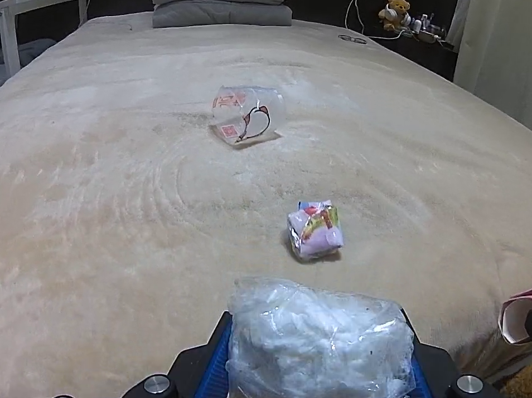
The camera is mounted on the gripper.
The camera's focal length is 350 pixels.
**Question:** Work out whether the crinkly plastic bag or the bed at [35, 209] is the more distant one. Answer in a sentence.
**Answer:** Of the crinkly plastic bag and the bed, the more distant from the viewpoint is the bed.

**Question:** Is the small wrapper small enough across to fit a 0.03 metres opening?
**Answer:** No.

